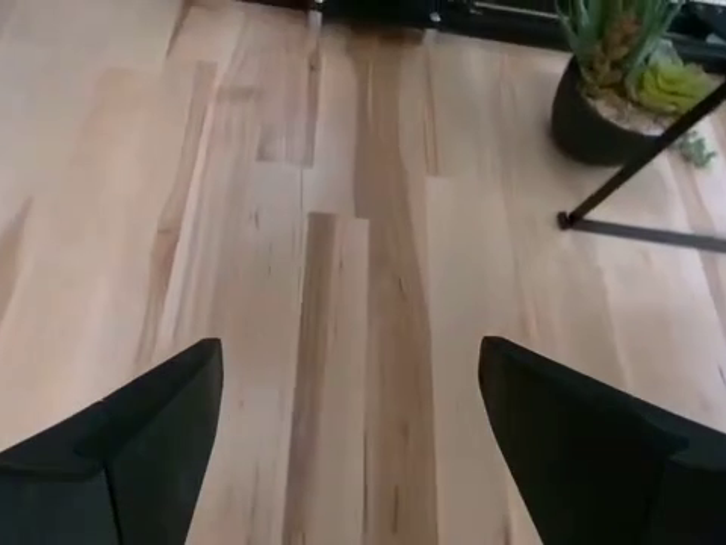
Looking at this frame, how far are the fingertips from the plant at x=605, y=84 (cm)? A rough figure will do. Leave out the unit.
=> 36
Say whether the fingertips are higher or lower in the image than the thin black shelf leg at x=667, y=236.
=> Lower
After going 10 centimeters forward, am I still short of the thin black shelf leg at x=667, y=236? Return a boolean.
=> True
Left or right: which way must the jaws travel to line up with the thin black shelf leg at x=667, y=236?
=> right
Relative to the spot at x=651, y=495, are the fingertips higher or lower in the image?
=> Higher
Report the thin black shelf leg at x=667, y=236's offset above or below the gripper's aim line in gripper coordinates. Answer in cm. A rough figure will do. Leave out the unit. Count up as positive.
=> -5
